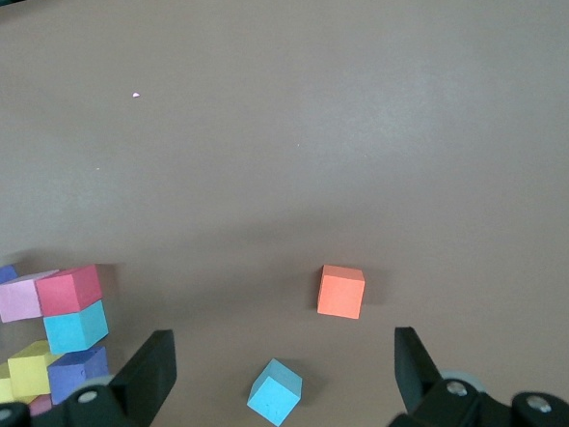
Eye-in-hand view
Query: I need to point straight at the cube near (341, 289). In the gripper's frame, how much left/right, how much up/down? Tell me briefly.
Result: Move 0.06 m right and 0.12 m down.
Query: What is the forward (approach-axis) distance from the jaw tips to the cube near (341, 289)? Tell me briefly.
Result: Close to 0.37 m.
